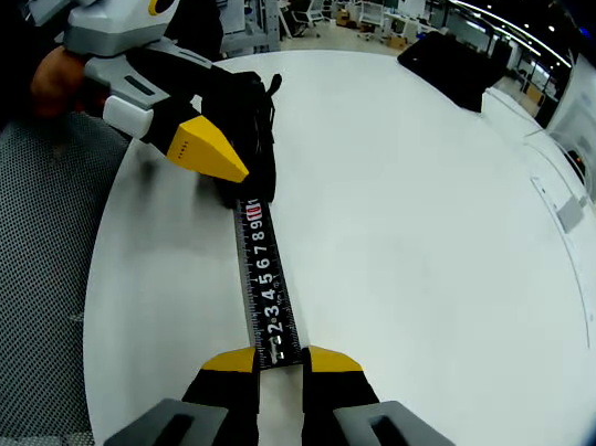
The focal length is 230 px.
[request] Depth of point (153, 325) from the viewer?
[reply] 125 mm
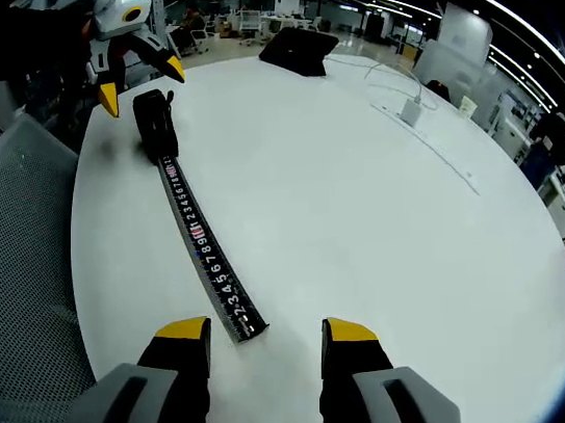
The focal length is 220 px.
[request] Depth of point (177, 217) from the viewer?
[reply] 199 mm
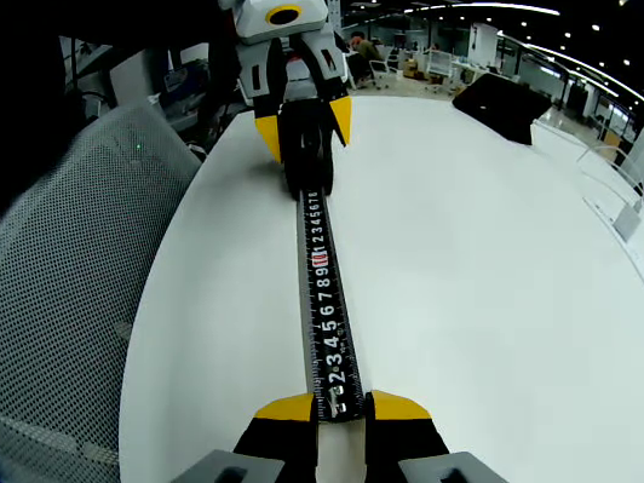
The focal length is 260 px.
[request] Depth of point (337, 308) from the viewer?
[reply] 144 mm
